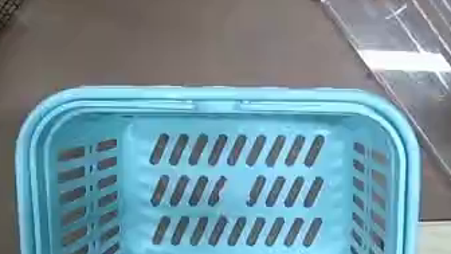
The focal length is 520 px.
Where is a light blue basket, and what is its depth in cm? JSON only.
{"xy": [243, 219], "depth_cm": 59.9}
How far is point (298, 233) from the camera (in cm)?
60.0
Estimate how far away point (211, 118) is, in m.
0.581
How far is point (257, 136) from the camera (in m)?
0.585
